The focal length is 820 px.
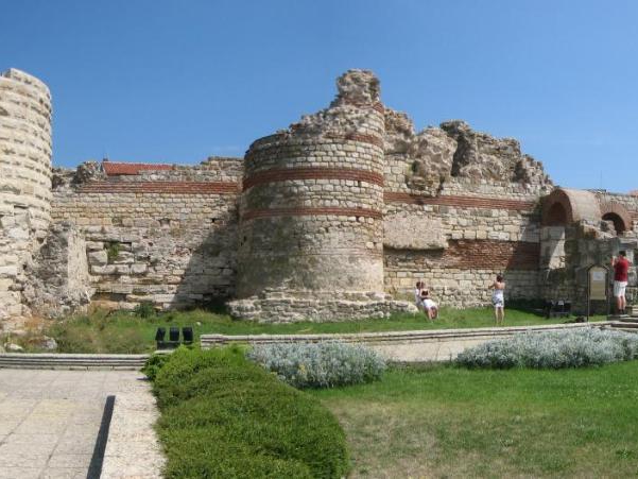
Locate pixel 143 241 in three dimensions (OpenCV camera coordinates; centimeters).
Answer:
(-442, 5, 2043)

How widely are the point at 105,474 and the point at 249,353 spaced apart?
20.4ft

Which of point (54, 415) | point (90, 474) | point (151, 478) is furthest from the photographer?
point (54, 415)

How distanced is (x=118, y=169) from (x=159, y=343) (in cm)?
2880

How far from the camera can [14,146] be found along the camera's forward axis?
14.2m

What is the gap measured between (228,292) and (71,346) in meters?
7.73

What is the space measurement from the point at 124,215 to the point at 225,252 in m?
2.79

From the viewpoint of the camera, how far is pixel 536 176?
27041 millimetres

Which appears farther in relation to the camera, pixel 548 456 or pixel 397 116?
pixel 397 116

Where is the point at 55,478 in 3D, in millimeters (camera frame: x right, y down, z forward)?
(-2041, 1868, 6173)

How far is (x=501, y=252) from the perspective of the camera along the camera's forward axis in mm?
24438

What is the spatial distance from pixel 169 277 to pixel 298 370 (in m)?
10.8

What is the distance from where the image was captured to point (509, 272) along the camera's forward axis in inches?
965

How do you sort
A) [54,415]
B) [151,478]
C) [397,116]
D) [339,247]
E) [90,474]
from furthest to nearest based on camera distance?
1. [397,116]
2. [339,247]
3. [54,415]
4. [90,474]
5. [151,478]

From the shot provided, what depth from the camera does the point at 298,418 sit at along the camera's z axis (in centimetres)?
688

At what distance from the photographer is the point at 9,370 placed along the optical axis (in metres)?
12.3

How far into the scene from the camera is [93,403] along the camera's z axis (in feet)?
30.7

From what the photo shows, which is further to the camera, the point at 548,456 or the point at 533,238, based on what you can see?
the point at 533,238

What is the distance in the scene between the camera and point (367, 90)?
77.0 feet

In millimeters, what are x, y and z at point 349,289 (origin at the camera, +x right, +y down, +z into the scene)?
(680, 1160, 19459)

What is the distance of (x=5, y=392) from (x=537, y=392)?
6306mm

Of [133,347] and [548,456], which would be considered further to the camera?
[133,347]

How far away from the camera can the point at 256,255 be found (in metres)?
19.9
